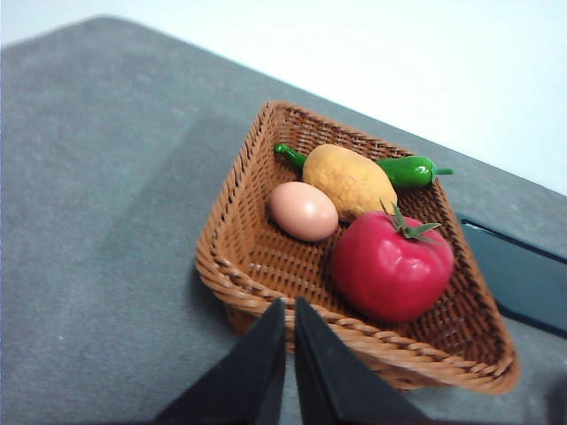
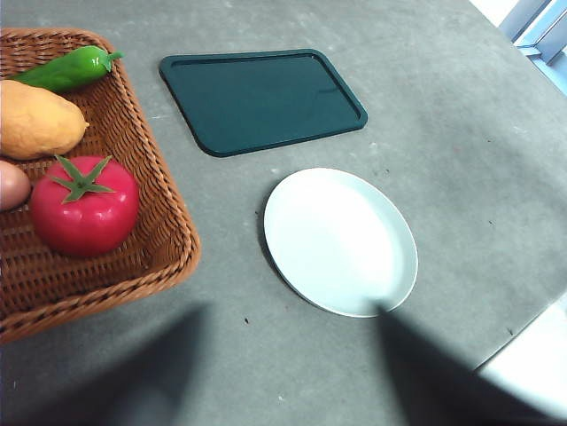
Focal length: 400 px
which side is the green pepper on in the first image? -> right
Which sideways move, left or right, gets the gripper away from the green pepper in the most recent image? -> right
